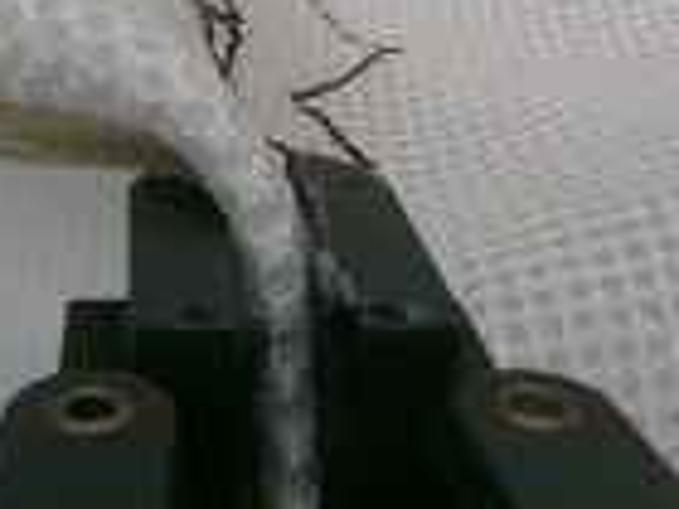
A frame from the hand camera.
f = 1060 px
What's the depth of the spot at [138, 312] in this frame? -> 79 millimeters
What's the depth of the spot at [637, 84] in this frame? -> 196 millimeters
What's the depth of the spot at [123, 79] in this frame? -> 93 millimeters
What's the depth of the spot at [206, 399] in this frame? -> 79 millimeters
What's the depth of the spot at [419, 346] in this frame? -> 80 millimeters
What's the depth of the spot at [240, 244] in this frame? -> 93 millimeters
